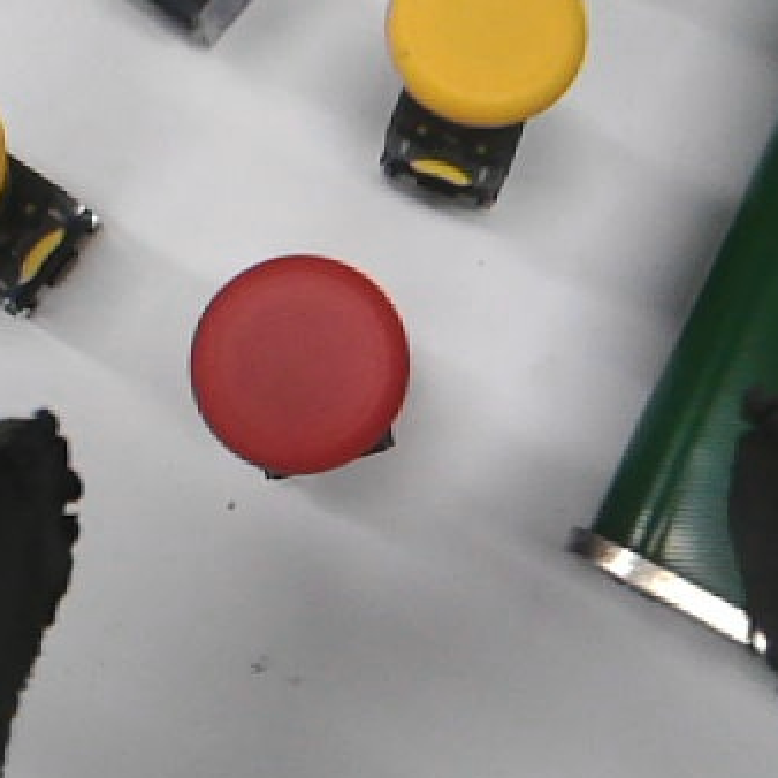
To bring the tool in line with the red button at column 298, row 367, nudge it left.
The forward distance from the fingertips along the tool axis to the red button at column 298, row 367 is 7.9 centimeters.
